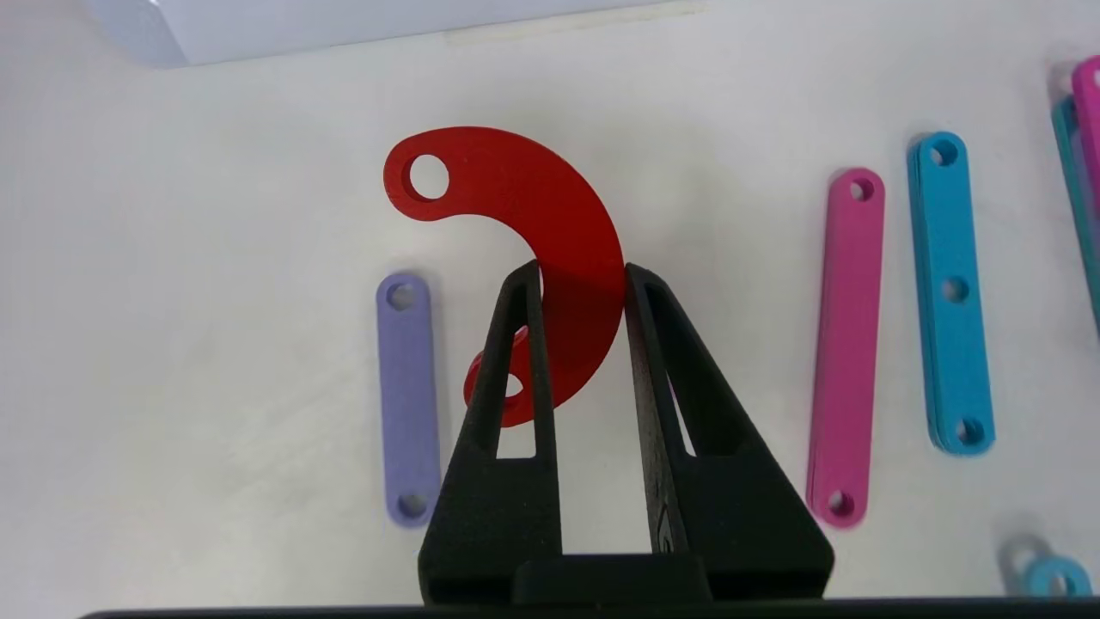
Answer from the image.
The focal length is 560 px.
<question>width of the pink bar near (838, 478) (millimetres)? Roughly is fine.</question>
<answer>20</answer>
<question>Measure the pink bar near (838, 478) for me, longest side. Answer in millimetres. Roughly is fine.</question>
<answer>130</answer>
<question>Which one is closer up, the pink bar near (838, 478) or the red curved plastic hook?</question>
<answer>red curved plastic hook</answer>
